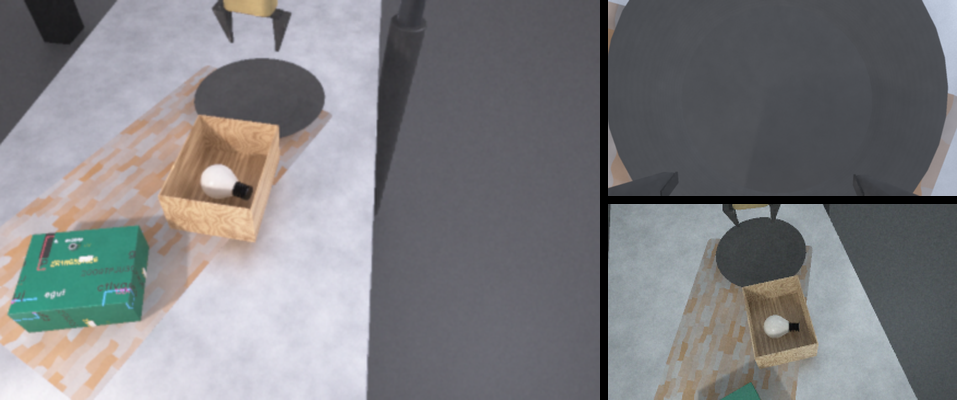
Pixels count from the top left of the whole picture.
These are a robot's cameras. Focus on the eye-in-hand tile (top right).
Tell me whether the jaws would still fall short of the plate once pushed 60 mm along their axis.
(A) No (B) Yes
(B)
